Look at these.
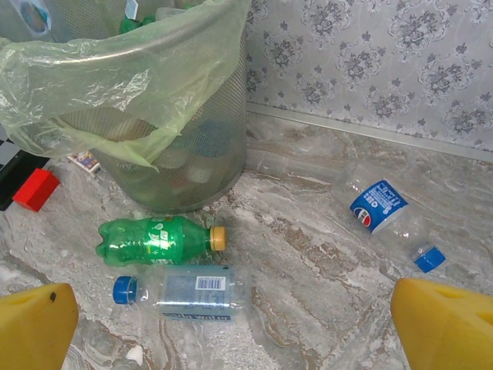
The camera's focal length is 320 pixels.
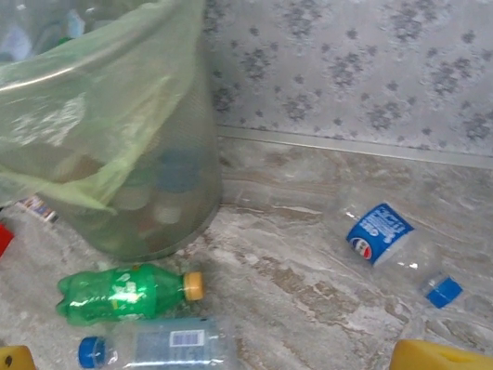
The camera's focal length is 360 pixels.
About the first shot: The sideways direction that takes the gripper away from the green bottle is right.
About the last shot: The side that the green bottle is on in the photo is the left.
